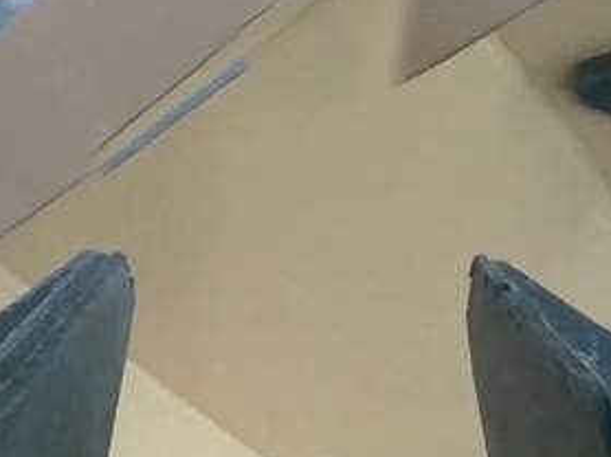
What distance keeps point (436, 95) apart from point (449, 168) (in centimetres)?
2.8

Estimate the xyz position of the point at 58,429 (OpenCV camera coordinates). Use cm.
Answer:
(-3.1, 2.5, 11.0)

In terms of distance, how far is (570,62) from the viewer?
0.249m

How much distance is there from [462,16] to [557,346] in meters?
0.133

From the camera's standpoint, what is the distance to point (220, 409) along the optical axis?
13.54 inches

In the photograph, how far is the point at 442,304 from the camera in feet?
1.048

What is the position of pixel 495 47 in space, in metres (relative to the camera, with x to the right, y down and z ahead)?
(0.056, -0.053, 0.249)

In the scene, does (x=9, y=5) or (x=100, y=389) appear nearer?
(x=100, y=389)

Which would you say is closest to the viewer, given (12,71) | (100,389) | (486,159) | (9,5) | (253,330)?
(100,389)

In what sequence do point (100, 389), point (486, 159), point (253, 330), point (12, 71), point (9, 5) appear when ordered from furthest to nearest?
point (9, 5), point (253, 330), point (486, 159), point (12, 71), point (100, 389)

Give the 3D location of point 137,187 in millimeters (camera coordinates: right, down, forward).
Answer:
(-55, -14, 282)

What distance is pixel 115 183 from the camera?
0.919 ft

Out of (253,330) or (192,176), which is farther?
(253,330)

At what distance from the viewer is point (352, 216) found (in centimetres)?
29.5

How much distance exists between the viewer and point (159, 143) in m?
0.271

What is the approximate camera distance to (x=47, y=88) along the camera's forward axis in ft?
0.698

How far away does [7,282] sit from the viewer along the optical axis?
30.6 centimetres

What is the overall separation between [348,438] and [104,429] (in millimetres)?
241

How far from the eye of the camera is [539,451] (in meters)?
0.108

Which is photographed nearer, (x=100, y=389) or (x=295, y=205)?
(x=100, y=389)

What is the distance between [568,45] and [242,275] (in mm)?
136

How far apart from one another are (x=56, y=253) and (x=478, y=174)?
146mm
